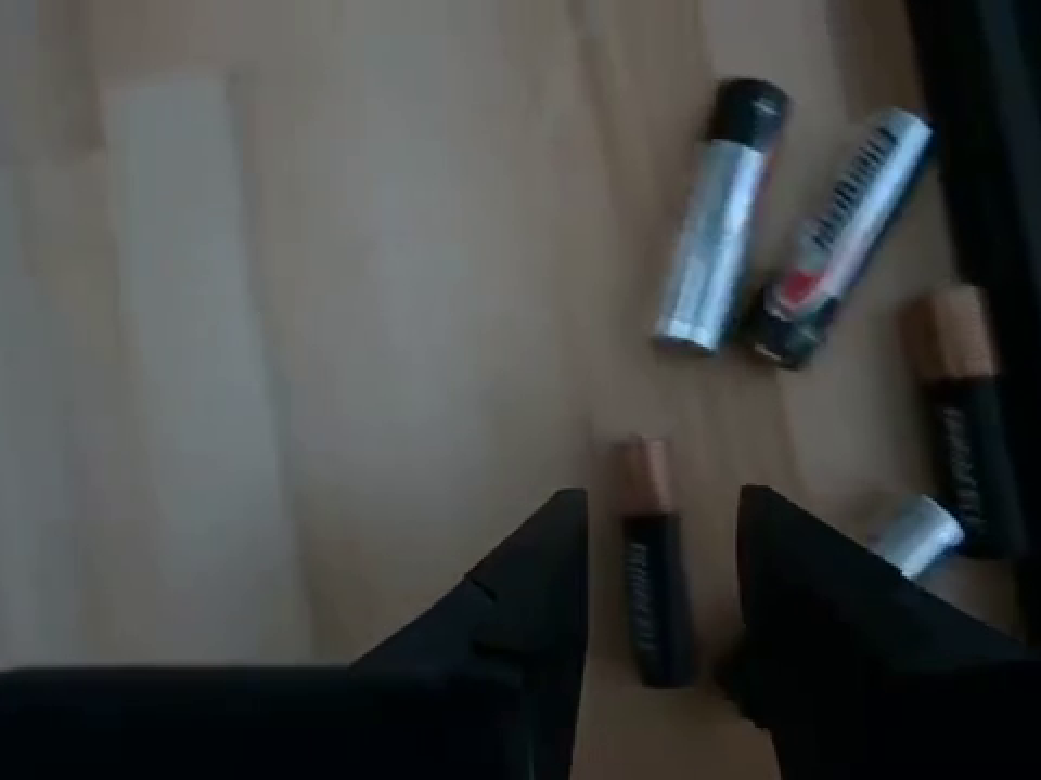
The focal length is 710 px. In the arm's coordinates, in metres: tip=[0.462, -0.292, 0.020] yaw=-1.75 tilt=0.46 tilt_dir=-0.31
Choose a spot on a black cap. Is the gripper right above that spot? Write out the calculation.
Black cap: pixel (751, 111)
Going straight down, the gripper lands at: (632, 506)
Gap right in the image ≈ 0.020 m
Gap up in the image ≈ 0.069 m
Image right, in the arm's axes = (cos(yaw), sin(yaw)) = (cos(-1.75), sin(-1.75)) = (-0.178, -0.984)
Image up, in the arm's axes = (-sin(yaw), cos(yaw)) = (0.984, -0.178)
Move = gap right * image right + gap up * image up = 0.020 * (-0.178, -0.984) + 0.069 * (0.984, -0.178) = (0.064, -0.032) m
New position = tip + move = (0.462, -0.292) + (0.064, -0.032) = (0.526, -0.324) m
Length of the move = sqrt(0.064^2 + (-0.032)^2) = 0.072 m
Lined up (within 0.02 m)? 0.072 >= 0.02, so no
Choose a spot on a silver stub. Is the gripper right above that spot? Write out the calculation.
Silver stub: pixel (916, 531)
Going straight down, the gripper lands at: (632, 506)
Gap right in the image ≈ 0.050 m
Gap up in the image ≈ -0.004 m
Image right, in the arm's axes = (cos(yaw), sin(yaw)) = (cos(-1.75), sin(-1.75)) = (-0.178, -0.984)
Image up, in the arm's axes = (-sin(yaw), cos(yaw)) = (0.984, -0.178)
Move = gap right * image right + gap up * image up = 0.050 * (-0.178, -0.984) + (-0.004) * (0.984, -0.178) = (-0.013, -0.048) m
New position = tip + move = (0.462, -0.292) + (-0.013, -0.048) = (0.449, -0.340) m
Length of the move = sqrt((-0.013)^2 + (-0.048)^2) = 0.050 m
Lined up (within 0.02 m)? 0.050 >= 0.02, so no
